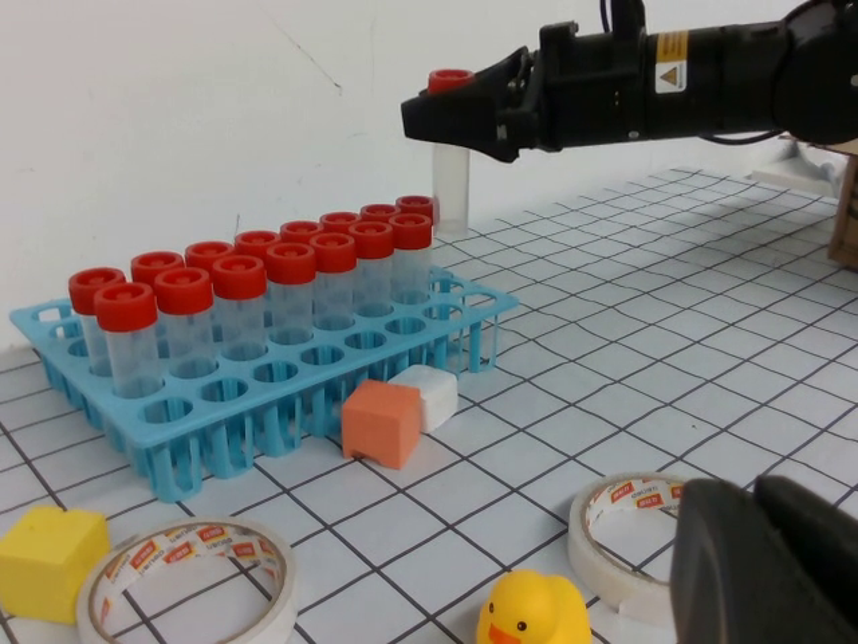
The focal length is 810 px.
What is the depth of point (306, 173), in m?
0.735
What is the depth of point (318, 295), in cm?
50.2
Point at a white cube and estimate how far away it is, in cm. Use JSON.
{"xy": [439, 385], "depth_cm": 51.0}
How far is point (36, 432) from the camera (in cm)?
50.7
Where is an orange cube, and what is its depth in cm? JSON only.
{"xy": [382, 416], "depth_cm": 46.7}
